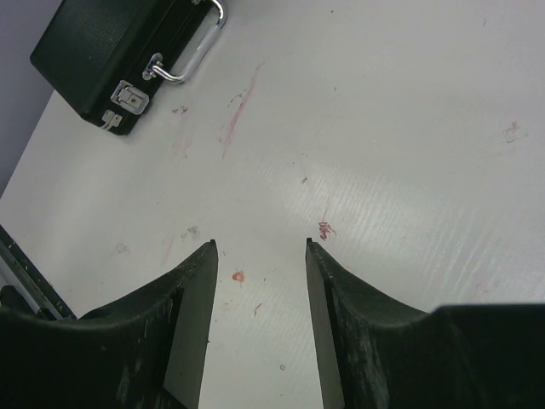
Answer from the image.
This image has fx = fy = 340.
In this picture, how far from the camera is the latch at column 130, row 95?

Approx. 15.4 inches.

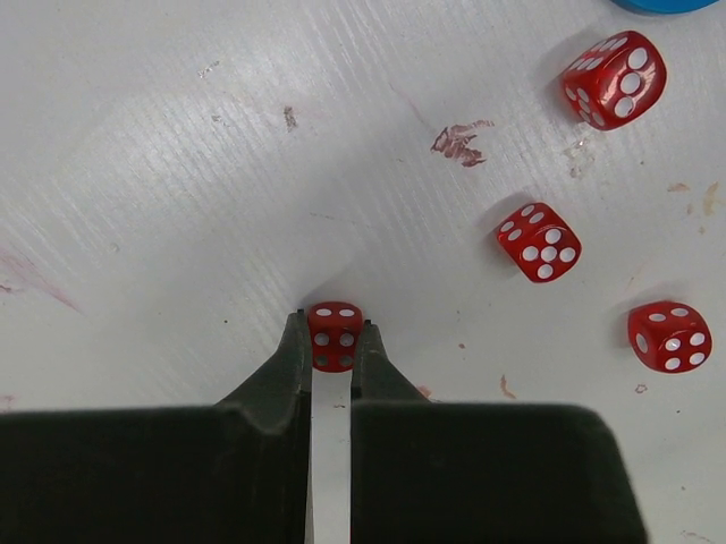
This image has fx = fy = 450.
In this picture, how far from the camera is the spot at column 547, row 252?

Approx. 4.9 inches.

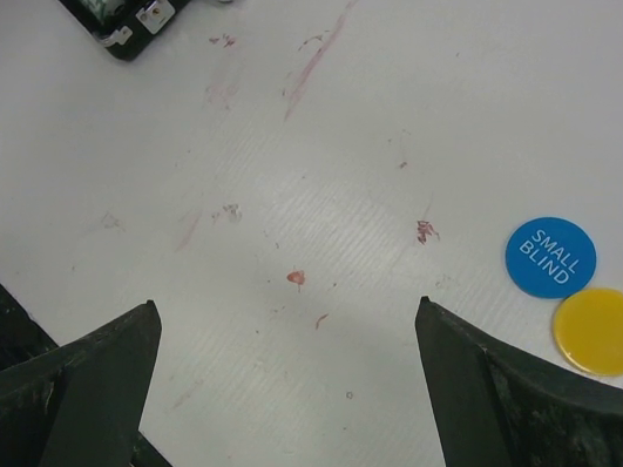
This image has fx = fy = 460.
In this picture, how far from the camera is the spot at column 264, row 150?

Approx. 13.9 inches.

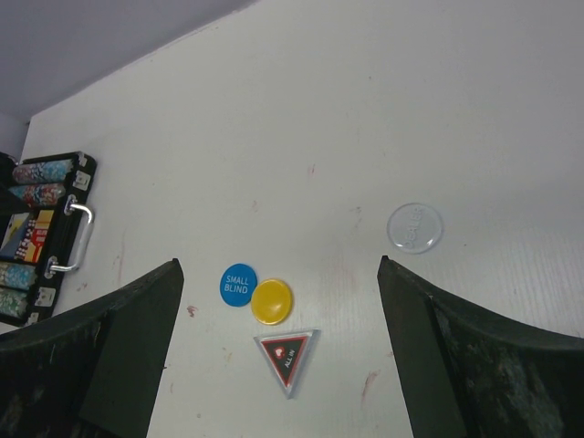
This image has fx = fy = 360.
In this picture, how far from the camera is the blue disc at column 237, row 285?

Approx. 16.4 inches.

